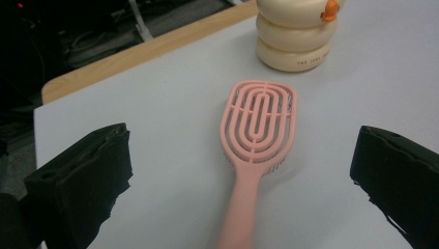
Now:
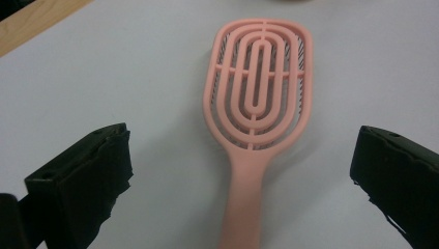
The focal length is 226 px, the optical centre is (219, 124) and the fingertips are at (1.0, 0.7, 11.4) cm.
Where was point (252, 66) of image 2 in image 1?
[255, 109]
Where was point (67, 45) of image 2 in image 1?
[120, 89]
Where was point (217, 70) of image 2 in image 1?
[231, 108]
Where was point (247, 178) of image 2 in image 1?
[247, 183]
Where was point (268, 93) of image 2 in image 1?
[265, 126]
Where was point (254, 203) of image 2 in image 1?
[251, 204]
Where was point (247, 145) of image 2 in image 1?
[249, 160]
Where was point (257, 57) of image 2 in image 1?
[259, 103]
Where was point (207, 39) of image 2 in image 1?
[224, 94]
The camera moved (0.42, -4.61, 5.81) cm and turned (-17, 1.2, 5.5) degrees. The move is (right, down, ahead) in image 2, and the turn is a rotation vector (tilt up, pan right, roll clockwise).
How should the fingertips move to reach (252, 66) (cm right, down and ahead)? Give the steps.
Match in image 1: (255, 109)
Lens distortion: small
With the camera's turn undone = (255, 109) rotated by (17, -1.2, -5.5) degrees = (247, 35)
Shift in y = 35 - 66 = -31 px
Pixels from centre = 35 - 124 = -89 px
Depth = (focal length × move down - pixels from centre × move ahead) / shift = (226 × (-4.61) - (-89) × 5.81) / (-31) = (-1041.86 - (-517.09)) / (-31) = -524.77 / (-31) = 16.9 cm
Right of the camera = (x - centre x) × depth / focal length = (252 - 219) × 16.9 / 226 = 2.5 cm
Down from the camera = (y - centre y) × depth / focal length = (66 - 124) × 16.9 / 226 = -4.3 cm
From the fingertips = (right, down, depth) - fingertips = (2.5, -4.3, 16.9) - (1.0, 0.7, 11.4) = (1.5, -5.0, 5.5) cm
Between the fingers? no
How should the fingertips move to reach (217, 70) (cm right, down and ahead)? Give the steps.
Match in image 1: (231, 108)
Lens distortion: small
With the camera's turn undone = (231, 108) rotated by (17, -1.2, -5.5) degrees = (222, 36)
Shift in y = 36 - 70 = -34 px
Pixels from centre = 36 - 124 = -88 px
Depth = (focal length × move down - pixels from centre × move ahead) / shift = (226 × (-4.61) - (-88) × 5.81) / (-34) = (-1041.86 - (-511.28)) / (-34) = -530.58 / (-34) = 15.6 cm
Right of the camera = (x - centre x) × depth / focal length = (217 - 219) × 15.6 / 226 = -0.1 cm
Down from the camera = (y - centre y) × depth / focal length = (70 - 124) × 15.6 / 226 = -3.7 cm
From the fingertips = (right, down, depth) - fingertips = (-0.1, -3.7, 15.6) - (1.0, 0.7, 11.4) = (-1.1, -4.4, 4.2) cm
Between the fingers? no
